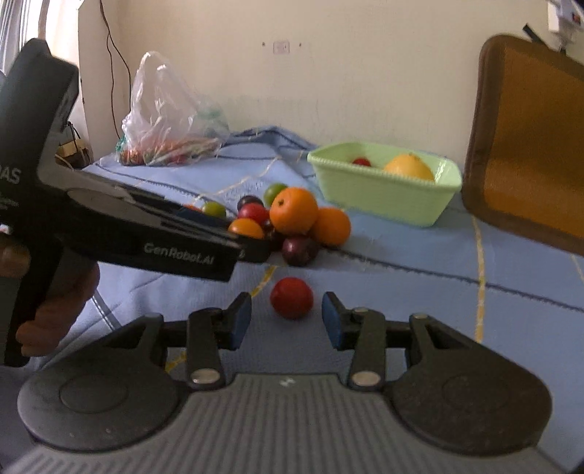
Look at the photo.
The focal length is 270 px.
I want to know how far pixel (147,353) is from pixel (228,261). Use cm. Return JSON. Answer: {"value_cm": 7.2}
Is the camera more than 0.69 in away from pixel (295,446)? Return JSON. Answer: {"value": true}
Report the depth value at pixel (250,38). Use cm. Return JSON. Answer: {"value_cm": 42.7}
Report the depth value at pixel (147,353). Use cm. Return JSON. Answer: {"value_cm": 6.0}
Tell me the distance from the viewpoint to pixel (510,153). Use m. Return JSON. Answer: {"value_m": 0.297}
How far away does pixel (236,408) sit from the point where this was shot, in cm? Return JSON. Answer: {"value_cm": 4.5}
